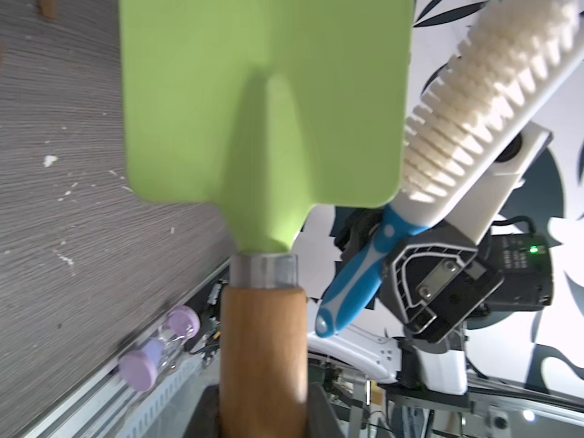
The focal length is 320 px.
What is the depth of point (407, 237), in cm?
17.1
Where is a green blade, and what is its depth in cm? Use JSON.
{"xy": [265, 41], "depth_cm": 7.1}
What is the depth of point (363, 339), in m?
0.52
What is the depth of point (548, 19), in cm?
11.1
